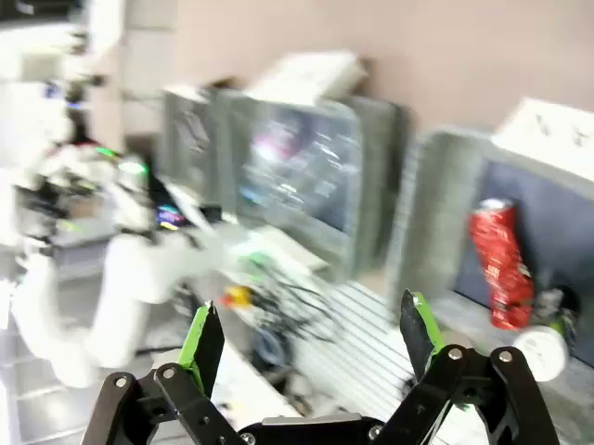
I'd like the distance from the camera to the spot at pixel (157, 61). 2390 millimetres
Checking: how far is the spot at pixel (341, 256) from my camera right now? 492 millimetres
For this image, determine the depth of the spot at pixel (411, 46). 348 millimetres
